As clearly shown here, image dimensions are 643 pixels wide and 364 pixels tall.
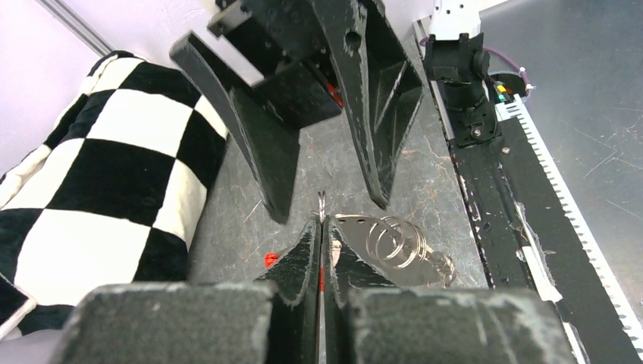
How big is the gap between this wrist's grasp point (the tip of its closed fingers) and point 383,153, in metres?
0.05

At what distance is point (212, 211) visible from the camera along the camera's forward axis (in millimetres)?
718

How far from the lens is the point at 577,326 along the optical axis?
1.177 ft

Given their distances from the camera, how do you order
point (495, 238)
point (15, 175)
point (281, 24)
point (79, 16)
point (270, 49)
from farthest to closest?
point (79, 16), point (15, 175), point (495, 238), point (270, 49), point (281, 24)

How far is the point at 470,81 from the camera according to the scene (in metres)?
0.51

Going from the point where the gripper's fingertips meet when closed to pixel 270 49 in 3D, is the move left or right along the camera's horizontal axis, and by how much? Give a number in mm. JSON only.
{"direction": "left", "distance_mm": 33}

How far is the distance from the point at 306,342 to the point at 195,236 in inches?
27.92

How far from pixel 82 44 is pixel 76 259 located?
565 mm

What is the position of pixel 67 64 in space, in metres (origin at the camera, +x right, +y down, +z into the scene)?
(-0.584, -0.268, 0.729)

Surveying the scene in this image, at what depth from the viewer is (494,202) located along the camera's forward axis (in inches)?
18.63

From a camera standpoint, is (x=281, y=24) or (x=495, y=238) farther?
(x=495, y=238)

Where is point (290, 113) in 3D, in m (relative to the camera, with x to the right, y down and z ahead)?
(-0.026, -0.049, 0.229)

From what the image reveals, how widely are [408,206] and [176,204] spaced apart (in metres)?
0.42

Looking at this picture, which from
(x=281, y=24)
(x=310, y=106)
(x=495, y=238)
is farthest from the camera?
(x=495, y=238)

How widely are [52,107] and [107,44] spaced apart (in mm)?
237

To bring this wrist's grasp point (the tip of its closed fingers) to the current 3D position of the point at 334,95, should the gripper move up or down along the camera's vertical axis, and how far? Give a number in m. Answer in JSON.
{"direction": "up", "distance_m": 0.076}

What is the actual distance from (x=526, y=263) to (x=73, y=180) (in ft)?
2.30

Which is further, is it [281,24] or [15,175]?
[15,175]

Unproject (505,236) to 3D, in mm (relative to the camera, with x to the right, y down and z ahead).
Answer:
(242, 73, 442)

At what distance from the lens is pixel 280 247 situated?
0.59 meters

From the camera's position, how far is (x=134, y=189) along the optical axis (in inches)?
22.55

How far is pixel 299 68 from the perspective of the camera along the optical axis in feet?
0.65

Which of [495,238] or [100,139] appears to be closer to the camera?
[495,238]

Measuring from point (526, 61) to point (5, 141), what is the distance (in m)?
0.95

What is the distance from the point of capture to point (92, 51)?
0.80 meters

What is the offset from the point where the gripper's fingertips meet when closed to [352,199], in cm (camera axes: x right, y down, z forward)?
(4.7, 1.0, 43.3)

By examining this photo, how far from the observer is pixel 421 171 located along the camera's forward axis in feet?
1.81
